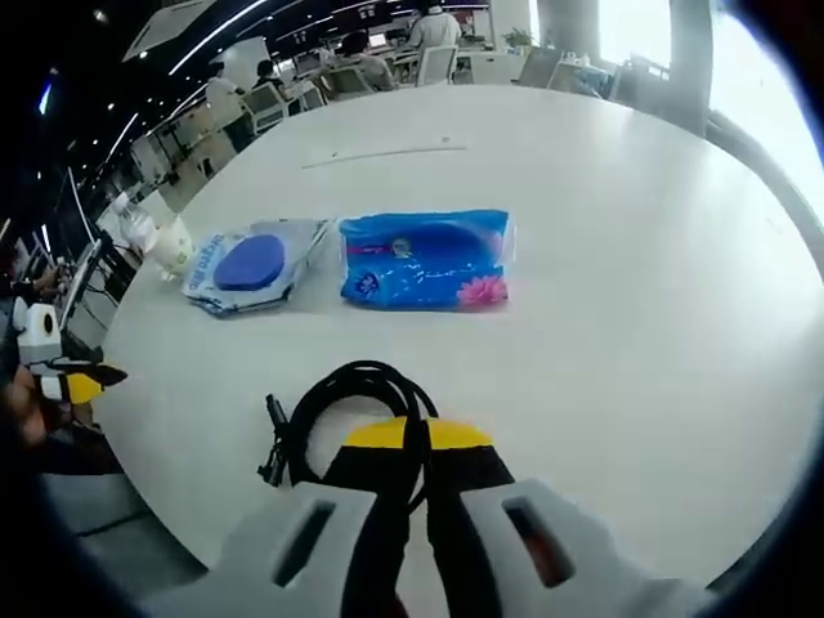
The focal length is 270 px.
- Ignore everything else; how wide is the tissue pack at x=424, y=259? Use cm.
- 7.5 cm
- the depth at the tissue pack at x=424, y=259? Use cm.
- 21.1 cm
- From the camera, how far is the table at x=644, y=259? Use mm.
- 195 mm
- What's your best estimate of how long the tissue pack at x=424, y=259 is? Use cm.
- 13.0 cm
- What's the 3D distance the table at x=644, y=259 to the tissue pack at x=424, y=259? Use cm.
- 21.6 cm
